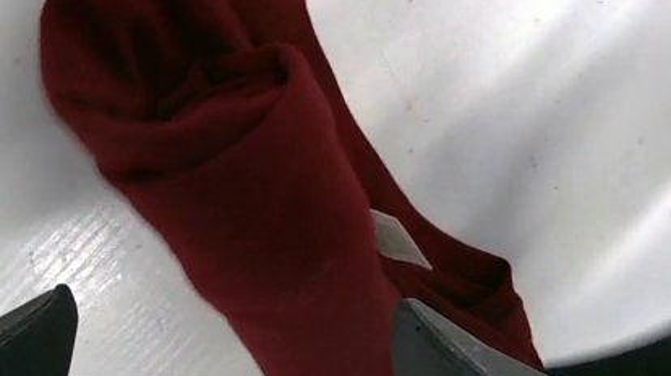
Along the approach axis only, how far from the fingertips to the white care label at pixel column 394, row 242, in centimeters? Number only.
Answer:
8.4
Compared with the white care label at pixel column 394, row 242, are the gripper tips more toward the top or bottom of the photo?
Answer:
bottom
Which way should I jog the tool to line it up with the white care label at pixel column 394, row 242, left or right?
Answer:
right
